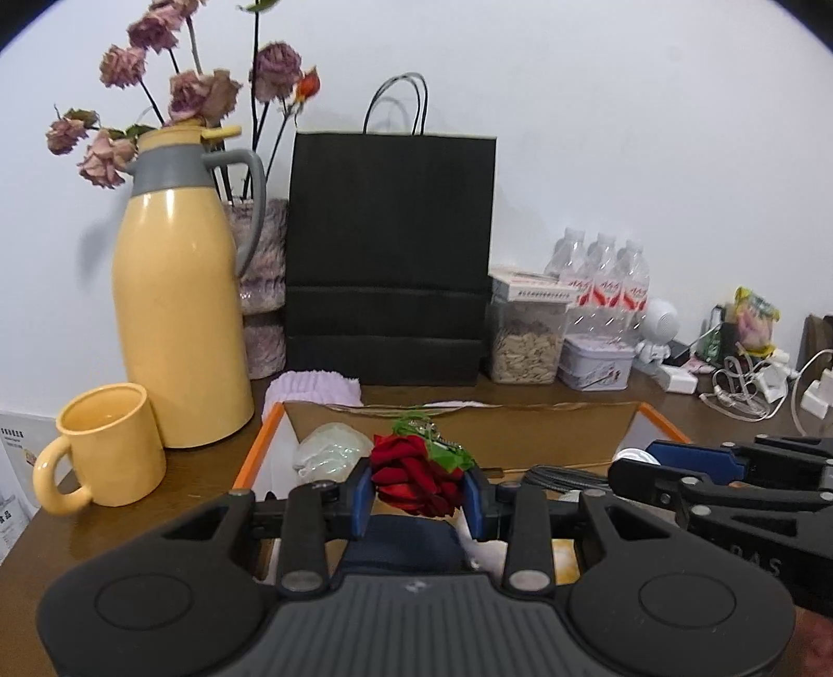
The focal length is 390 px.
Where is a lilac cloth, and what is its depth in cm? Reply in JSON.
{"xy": [293, 386], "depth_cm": 36.2}
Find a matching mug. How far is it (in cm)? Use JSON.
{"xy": [111, 442], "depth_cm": 22.9}
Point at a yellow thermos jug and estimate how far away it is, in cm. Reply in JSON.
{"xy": [177, 266], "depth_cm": 28.1}
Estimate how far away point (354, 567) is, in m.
0.19
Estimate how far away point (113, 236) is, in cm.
48.0
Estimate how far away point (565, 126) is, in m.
0.49
